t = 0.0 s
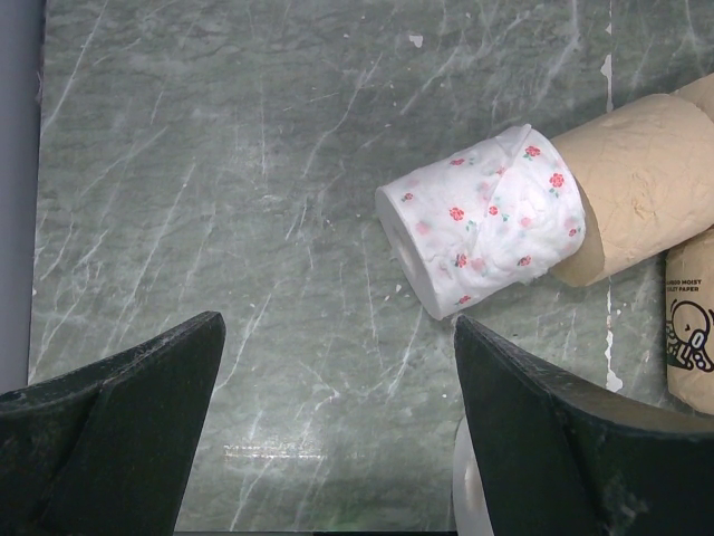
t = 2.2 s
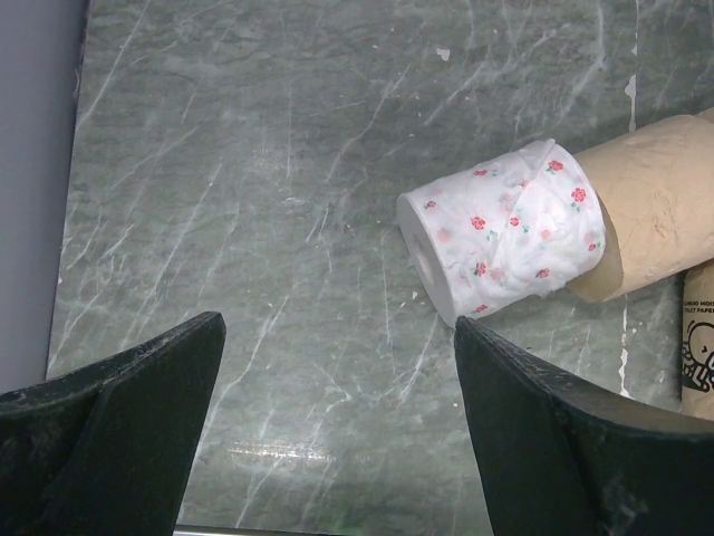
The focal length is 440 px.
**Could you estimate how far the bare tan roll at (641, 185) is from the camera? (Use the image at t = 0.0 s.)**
29.0 cm

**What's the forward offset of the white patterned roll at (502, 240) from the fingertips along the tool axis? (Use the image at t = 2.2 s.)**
11.8 cm

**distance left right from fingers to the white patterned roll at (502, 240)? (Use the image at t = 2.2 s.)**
right: 9.3 cm

